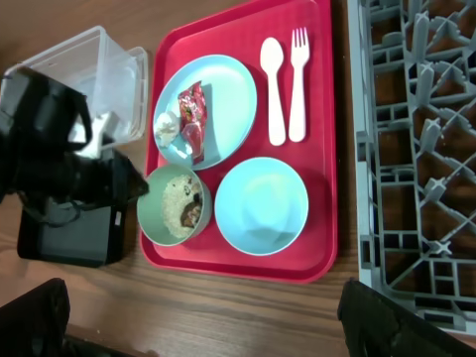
Is the white fork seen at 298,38 leftwards compared to the claw?
A. Yes
B. No
Answer:
B. No
Does the pale green bowl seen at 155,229 lie closer than 20 centimetres to the tips of the claw?
A. Yes
B. No
Answer:
B. No
Given the gripper's current pointing direction, how far ahead of the fingertips is the pale blue plate seen at 261,207?
A. 30.6 centimetres
B. 15.5 centimetres
C. 7.8 centimetres
Answer:
A. 30.6 centimetres
Q: how far are the fingertips from the red wrapper?
A. 44.4 centimetres
B. 73.2 centimetres
Answer:
A. 44.4 centimetres
Given the wrist camera frame, should the end effector be moved up or down to point directly at the white fork?
A. down
B. up
Answer:
B. up
Tell me the along-axis distance from the gripper's tips to the white fork.
A. 82.5 centimetres
B. 41.2 centimetres
Answer:
B. 41.2 centimetres
Where does the pale blue plate seen at 261,207 sit, left or right, with respect to the gripper?
A. right
B. left
Answer:
A. right
